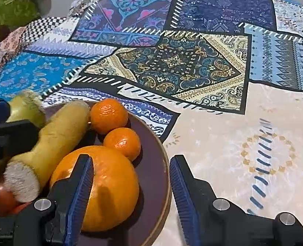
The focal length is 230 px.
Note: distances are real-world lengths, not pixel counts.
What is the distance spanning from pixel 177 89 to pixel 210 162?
13.4 centimetres

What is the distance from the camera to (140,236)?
0.157m

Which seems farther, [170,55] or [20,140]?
[170,55]

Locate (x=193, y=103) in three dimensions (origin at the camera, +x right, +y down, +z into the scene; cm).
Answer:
(5.4, -2.5, 29.0)

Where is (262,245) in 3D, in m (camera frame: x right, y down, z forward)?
(0.042, 0.045, 0.068)

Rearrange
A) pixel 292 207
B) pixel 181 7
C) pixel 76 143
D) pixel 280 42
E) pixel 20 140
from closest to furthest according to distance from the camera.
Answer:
pixel 20 140
pixel 292 207
pixel 76 143
pixel 280 42
pixel 181 7

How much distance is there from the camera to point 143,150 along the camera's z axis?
0.698ft

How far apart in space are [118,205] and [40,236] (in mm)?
89

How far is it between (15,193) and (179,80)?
25.2 cm

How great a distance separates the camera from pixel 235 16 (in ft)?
1.262

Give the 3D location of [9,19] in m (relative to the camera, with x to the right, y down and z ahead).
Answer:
(-0.928, -0.676, 1.168)

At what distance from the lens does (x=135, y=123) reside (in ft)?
0.759

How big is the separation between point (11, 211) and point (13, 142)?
85mm

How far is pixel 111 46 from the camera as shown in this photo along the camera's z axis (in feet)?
1.385

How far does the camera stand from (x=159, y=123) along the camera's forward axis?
0.257 metres

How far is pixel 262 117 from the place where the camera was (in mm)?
250

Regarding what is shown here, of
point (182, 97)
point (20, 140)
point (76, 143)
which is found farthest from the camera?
point (182, 97)

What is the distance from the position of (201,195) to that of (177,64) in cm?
29.1

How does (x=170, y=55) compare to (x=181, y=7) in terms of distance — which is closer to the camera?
(x=170, y=55)

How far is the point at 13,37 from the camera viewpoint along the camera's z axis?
87.6 cm

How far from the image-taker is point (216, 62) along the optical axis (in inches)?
13.75

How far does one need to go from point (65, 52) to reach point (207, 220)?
443 mm

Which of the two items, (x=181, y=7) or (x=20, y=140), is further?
(x=181, y=7)
